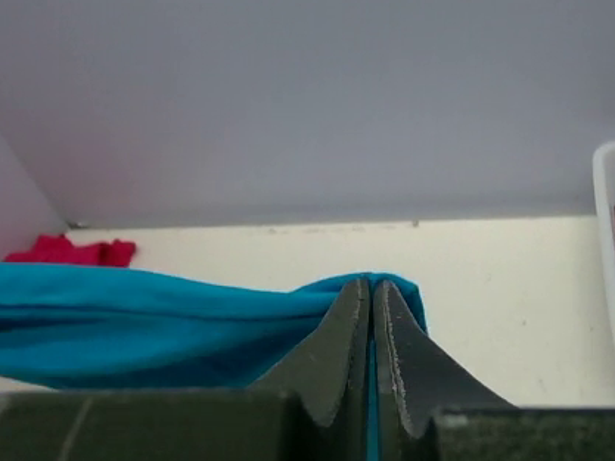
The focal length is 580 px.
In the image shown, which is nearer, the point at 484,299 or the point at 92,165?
the point at 484,299

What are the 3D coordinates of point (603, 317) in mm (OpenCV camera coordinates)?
(339, 100, 629)

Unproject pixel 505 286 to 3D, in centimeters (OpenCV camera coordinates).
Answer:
(24.9, 7.1, 70.8)

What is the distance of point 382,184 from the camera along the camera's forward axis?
85.8 centimetres

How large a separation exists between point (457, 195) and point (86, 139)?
60.1 centimetres

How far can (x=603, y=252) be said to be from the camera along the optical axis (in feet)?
1.86

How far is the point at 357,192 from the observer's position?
2.892 feet

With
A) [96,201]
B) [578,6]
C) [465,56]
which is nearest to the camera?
[578,6]

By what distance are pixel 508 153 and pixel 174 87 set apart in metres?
0.48

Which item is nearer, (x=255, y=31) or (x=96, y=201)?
(x=255, y=31)

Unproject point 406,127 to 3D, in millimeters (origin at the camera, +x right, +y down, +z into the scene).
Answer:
(135, -140, 779)

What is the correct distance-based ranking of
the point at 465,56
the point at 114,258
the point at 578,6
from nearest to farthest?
the point at 578,6 → the point at 465,56 → the point at 114,258

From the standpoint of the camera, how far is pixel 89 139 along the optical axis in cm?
97.8

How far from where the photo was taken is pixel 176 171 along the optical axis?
96.8 cm

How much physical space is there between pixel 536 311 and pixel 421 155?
0.27 meters

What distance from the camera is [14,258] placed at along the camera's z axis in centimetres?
105.1

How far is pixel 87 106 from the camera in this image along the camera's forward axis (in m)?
0.93

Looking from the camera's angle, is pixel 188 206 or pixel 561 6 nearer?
pixel 561 6

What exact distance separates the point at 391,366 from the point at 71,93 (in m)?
0.94

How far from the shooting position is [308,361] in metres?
0.09

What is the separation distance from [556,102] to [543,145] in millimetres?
64

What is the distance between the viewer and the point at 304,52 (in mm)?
751

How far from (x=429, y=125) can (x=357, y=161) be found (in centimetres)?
12.6
